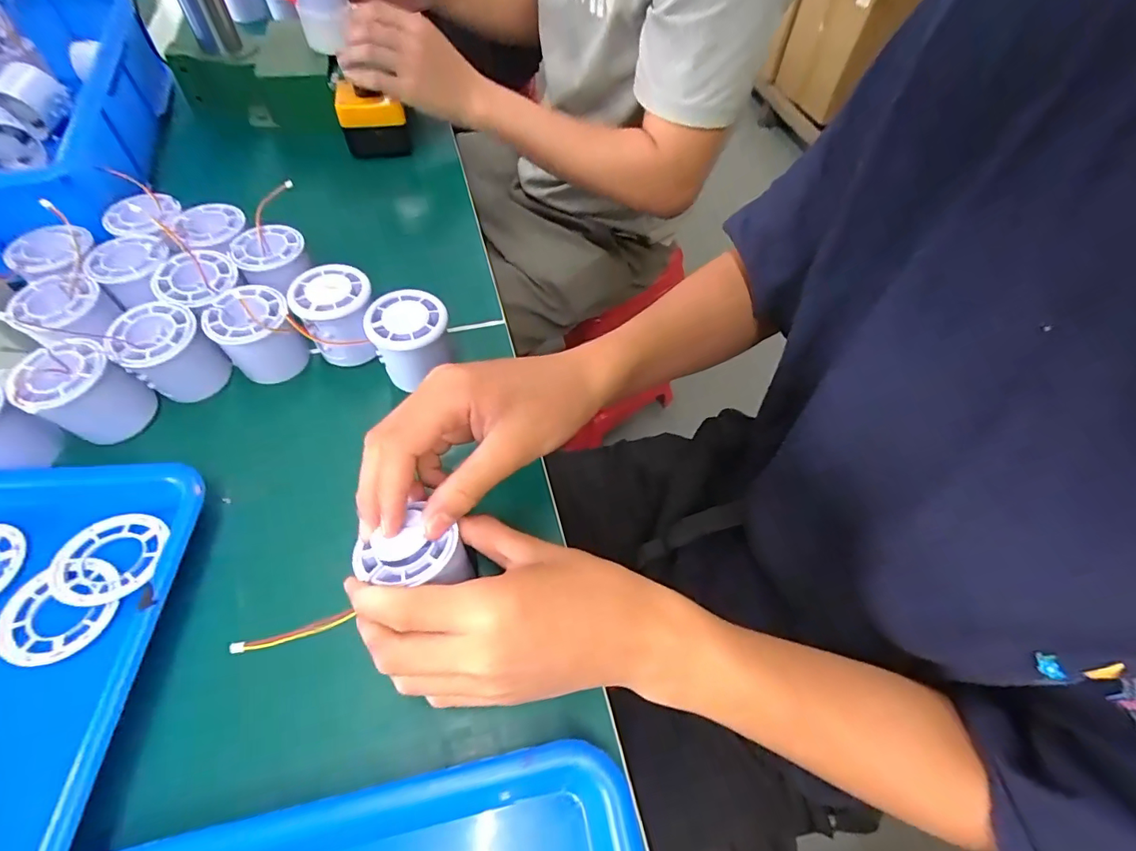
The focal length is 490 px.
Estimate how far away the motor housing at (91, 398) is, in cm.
33.6
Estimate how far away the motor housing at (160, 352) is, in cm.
36.0
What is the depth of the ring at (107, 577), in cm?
29.7
